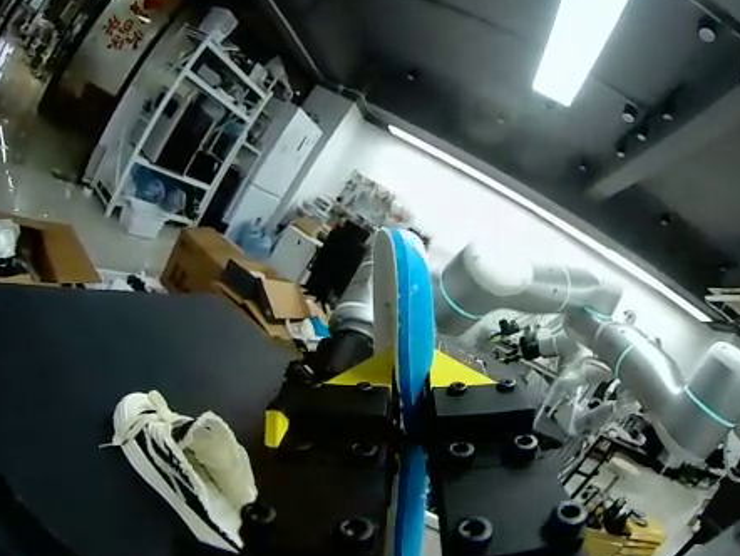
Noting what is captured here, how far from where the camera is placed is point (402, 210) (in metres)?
5.005

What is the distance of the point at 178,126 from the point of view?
2.637m

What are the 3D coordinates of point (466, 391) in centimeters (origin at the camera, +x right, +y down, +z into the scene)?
(2.4, 3.0, 8.7)

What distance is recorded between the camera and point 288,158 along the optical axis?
4.262 meters

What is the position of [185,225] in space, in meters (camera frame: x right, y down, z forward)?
(-2.064, -0.503, 3.515)

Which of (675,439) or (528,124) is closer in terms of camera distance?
(675,439)

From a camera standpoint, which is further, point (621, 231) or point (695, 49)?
point (621, 231)

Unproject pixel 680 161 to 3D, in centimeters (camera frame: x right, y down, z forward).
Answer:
(321.5, -108.3, 246.9)

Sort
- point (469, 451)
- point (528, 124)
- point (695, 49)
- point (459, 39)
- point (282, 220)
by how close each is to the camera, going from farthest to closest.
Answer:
1. point (282, 220)
2. point (528, 124)
3. point (459, 39)
4. point (695, 49)
5. point (469, 451)

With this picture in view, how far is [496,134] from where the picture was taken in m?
4.237

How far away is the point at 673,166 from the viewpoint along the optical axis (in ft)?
8.607

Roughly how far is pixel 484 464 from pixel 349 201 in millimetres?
5294

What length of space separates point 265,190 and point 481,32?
3118 mm

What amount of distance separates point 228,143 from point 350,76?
2308mm

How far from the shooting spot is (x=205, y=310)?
0.804 m

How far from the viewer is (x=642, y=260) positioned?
3.780 m

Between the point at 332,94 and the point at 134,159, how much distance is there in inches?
126.97

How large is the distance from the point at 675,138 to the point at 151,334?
3301 millimetres

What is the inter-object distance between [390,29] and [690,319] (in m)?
6.234

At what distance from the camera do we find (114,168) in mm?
2545

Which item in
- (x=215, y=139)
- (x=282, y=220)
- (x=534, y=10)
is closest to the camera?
(x=534, y=10)

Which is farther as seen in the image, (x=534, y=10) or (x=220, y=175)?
(x=220, y=175)

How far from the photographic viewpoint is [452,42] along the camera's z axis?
124.13 inches
